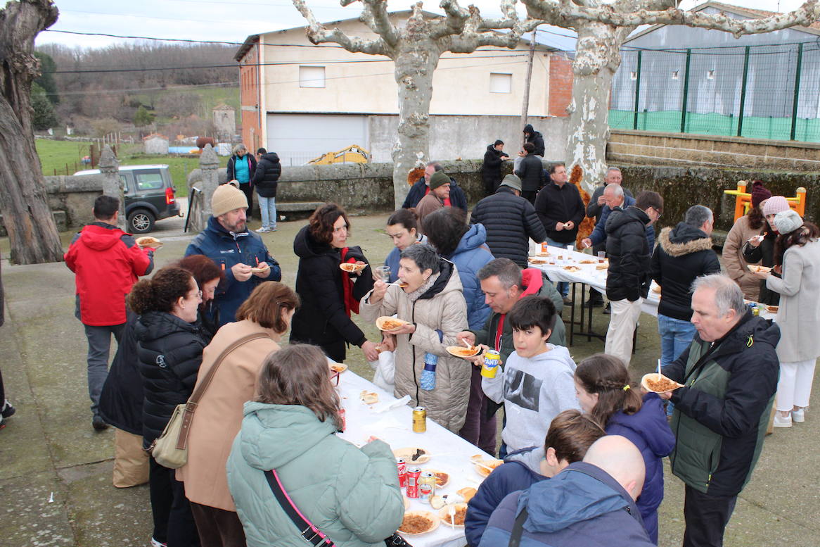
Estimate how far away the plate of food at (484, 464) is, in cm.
359.1
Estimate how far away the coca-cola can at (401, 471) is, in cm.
342.5
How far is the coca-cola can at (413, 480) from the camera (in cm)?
331.2
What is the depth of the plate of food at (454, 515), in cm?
315.2
